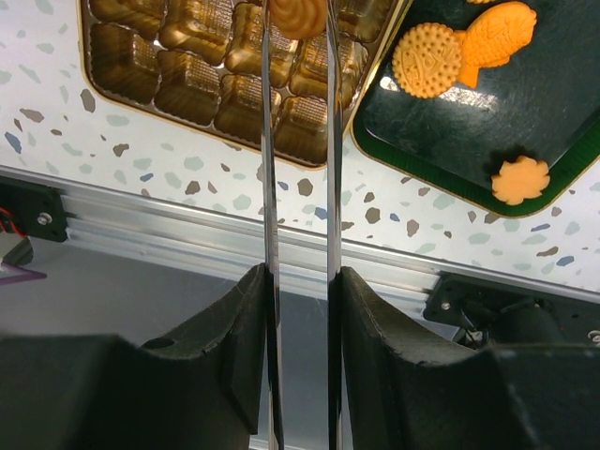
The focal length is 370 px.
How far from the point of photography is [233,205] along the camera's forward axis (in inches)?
14.47

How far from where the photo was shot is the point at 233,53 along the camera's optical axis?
24.2cm

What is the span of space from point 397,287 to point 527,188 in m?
0.17

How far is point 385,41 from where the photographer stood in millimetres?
214

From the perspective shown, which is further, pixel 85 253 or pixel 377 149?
pixel 85 253

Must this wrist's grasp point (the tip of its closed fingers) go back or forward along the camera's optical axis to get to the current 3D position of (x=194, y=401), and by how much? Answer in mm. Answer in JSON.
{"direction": "back", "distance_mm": 97}

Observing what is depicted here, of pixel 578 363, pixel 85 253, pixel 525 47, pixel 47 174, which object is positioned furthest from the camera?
pixel 85 253

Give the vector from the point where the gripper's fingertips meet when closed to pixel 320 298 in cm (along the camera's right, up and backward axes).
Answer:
(1.6, -6.1, -27.9)

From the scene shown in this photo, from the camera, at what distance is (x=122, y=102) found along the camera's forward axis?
0.835 ft

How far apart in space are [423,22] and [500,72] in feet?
0.22

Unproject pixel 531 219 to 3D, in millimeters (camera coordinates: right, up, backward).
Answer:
(206, 10, -338)

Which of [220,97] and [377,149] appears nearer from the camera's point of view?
[220,97]

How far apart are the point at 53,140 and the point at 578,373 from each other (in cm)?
42.0

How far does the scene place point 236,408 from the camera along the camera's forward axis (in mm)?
69

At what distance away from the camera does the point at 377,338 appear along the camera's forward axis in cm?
7.6

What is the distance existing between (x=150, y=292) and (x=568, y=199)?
46.1cm

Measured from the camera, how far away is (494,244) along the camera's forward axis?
36.0 centimetres

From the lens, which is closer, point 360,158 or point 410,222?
point 360,158

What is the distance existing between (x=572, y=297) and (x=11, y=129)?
1.922ft

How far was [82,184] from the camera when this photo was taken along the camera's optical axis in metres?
0.37

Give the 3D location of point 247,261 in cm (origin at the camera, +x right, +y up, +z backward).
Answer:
(-6.6, -3.3, -40.9)

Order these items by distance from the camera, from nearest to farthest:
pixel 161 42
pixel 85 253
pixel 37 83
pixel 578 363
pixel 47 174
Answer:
pixel 578 363 → pixel 161 42 → pixel 37 83 → pixel 47 174 → pixel 85 253

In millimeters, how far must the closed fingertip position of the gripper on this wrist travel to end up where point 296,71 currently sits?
171

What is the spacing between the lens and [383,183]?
13.12 inches

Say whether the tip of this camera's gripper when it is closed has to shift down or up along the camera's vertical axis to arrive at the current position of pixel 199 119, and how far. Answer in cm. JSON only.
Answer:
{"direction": "up", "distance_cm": 9.6}

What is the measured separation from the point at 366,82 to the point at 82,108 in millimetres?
252

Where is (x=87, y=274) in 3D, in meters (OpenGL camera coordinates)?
(-0.272, -0.054, -0.452)
